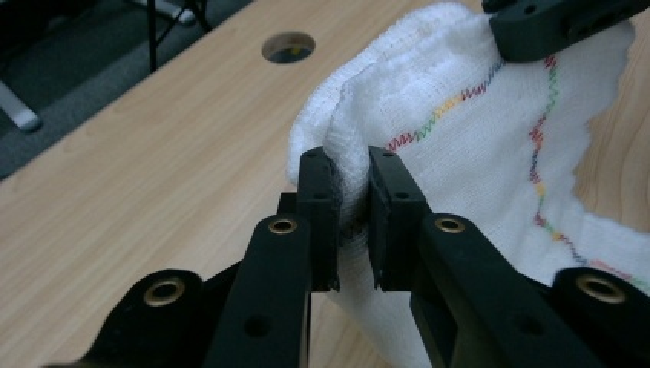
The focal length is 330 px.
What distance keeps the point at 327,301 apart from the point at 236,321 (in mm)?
137

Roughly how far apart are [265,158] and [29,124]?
1.464 meters

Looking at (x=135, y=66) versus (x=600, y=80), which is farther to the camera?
(x=135, y=66)

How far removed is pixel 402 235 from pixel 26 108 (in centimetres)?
168.3

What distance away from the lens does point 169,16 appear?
1.425m

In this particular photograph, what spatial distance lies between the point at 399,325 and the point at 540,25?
0.324 ft

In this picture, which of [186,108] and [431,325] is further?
[186,108]

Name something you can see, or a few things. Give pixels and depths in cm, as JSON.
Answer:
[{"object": "cloth", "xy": [460, 154], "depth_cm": 11.2}]

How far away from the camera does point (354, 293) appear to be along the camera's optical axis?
0.099 m

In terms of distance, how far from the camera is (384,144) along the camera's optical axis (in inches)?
4.06

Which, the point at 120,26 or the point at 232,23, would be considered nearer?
the point at 232,23

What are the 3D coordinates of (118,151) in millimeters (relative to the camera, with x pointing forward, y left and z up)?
(253, 158, 25)

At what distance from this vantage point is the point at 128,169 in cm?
24.2

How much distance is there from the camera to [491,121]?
0.386ft

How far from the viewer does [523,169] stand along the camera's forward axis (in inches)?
5.46

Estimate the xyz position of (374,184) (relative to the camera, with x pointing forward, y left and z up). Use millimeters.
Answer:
(89, -13, 0)

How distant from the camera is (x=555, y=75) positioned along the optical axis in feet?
0.425

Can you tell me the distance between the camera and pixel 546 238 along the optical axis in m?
0.171
